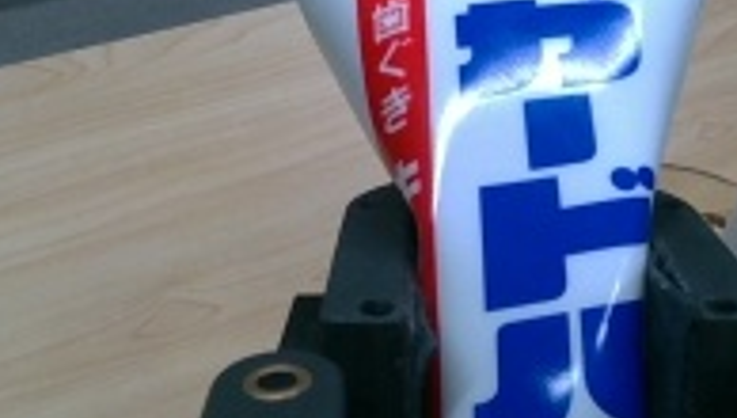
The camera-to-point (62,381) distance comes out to 295 millimetres.
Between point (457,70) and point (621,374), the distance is 36 millimetres.
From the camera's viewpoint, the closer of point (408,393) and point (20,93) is point (408,393).
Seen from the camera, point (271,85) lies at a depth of 408 millimetres.
